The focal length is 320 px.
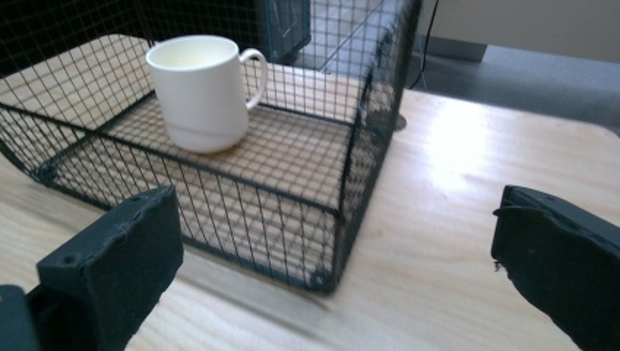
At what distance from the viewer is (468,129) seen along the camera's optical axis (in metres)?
0.37

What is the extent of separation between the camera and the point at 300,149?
0.34m

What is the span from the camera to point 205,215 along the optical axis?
0.28 meters

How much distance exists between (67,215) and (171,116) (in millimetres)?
129

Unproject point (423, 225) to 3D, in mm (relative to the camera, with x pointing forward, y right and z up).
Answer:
(273, 99, -43)

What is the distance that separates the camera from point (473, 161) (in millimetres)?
333

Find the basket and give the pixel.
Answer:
[242, 212]

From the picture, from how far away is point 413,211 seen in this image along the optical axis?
0.936 feet

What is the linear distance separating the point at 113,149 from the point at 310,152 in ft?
0.73

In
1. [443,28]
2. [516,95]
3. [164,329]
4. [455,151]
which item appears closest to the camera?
[164,329]

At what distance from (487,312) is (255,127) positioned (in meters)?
0.28

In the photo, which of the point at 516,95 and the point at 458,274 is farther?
the point at 516,95

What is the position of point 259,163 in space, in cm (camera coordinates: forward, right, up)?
(33.1, -5.1, 1.4)

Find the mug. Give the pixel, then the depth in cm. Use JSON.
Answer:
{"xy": [205, 91], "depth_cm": 27.4}

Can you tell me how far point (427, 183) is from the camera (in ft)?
1.02

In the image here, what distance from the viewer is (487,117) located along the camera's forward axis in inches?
15.32

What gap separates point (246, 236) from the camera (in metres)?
0.27

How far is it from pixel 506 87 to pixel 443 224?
6.086 feet

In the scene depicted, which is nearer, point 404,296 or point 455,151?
point 404,296
